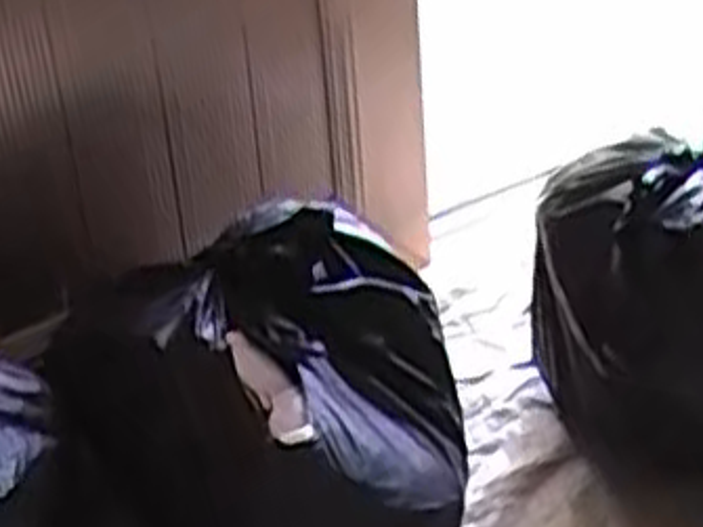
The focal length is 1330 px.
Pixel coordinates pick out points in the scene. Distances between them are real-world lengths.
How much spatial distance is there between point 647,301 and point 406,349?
22.5 centimetres

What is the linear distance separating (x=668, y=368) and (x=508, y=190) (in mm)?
755

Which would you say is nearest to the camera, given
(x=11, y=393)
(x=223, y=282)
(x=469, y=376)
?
(x=11, y=393)

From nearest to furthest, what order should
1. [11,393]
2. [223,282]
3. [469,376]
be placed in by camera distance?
1. [11,393]
2. [223,282]
3. [469,376]

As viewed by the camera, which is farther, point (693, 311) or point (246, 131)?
point (246, 131)

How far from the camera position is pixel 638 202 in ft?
3.99

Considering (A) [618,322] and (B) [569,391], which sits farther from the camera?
(B) [569,391]

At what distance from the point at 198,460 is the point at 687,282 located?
46.3 cm

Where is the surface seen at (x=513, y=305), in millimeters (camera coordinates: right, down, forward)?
(202, 53, 1672)

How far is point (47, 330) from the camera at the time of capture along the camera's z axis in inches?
52.61

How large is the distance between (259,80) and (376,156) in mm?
182

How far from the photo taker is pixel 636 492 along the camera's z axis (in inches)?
50.50

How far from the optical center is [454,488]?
1.22 m

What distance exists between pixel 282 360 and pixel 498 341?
1.728 feet

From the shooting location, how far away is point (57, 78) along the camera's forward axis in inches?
53.90

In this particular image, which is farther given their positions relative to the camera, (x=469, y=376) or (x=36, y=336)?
(x=469, y=376)

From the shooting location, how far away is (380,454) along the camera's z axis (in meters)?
1.14

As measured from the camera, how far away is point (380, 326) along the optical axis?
123.0 centimetres

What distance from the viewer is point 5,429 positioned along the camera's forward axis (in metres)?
1.00

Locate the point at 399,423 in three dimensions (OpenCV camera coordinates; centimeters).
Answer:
(4.4, 14.5, 120.8)

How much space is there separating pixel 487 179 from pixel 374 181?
1.124 feet

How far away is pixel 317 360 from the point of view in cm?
114.7

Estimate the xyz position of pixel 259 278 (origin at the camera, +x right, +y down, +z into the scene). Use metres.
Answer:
(-0.081, 0.013, 1.169)
